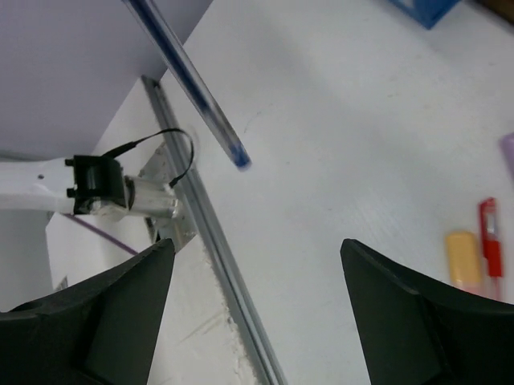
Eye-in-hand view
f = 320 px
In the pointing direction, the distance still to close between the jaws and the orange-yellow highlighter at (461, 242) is 6cm.
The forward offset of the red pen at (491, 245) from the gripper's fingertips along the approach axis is 6cm.
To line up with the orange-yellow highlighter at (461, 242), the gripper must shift right.
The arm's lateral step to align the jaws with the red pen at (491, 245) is 19cm right.
